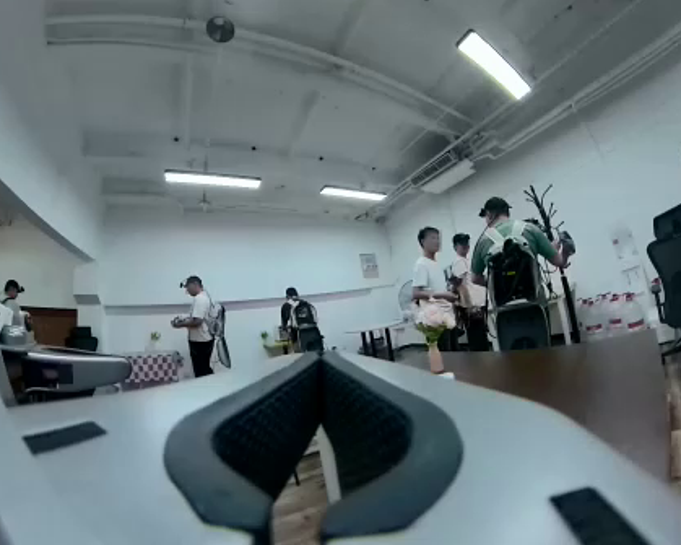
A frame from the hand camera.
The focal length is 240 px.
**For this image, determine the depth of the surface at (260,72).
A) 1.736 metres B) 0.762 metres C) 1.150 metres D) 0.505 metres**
A

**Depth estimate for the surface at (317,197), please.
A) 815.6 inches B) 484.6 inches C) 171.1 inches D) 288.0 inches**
C

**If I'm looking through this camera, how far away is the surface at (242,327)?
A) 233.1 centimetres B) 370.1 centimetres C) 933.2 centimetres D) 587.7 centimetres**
B

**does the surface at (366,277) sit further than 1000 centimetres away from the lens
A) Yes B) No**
B

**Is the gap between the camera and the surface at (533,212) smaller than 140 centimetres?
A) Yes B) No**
B

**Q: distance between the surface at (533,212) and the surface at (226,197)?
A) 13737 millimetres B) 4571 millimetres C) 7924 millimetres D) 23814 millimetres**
B

